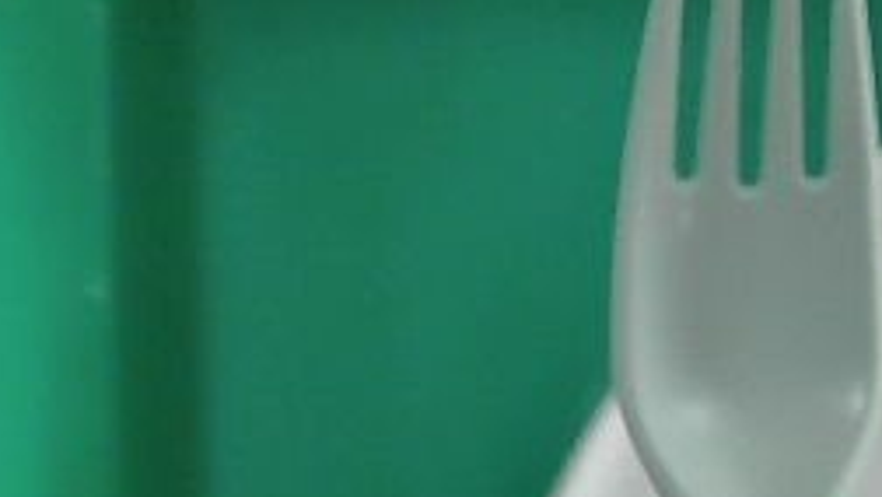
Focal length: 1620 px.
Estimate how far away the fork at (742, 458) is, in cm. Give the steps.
Actual span: about 2.0 cm
Opposite edges: (638, 458), (859, 458)
Apparent span = 859 - 638 = 221 px
Depth = focal length * actual span / apparent span = 1620 * 2.0 / 221 = 14.7 cm
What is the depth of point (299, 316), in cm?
21.1
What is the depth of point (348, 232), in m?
0.21
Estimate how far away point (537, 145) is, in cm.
21.4
